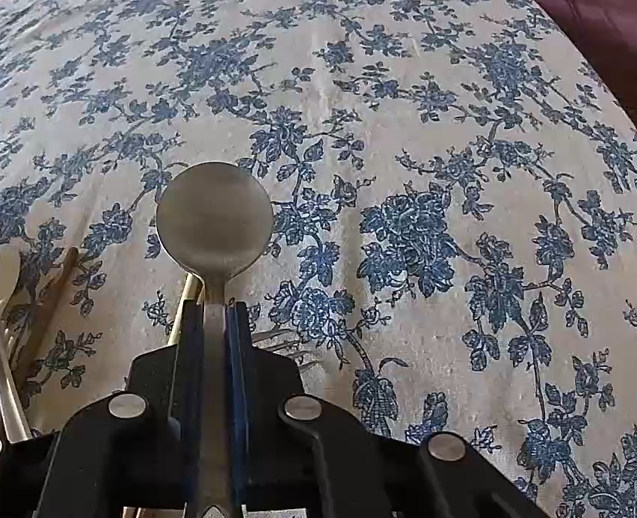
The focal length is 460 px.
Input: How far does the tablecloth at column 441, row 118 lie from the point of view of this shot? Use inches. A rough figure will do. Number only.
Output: 11
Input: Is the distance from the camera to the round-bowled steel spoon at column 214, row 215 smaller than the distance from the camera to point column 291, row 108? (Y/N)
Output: Y
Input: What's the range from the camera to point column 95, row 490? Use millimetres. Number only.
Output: 57
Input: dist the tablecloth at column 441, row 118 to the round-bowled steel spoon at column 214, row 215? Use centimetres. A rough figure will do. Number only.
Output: 18
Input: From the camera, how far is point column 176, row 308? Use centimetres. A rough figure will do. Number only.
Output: 19
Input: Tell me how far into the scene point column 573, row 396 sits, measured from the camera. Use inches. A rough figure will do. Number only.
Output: 7
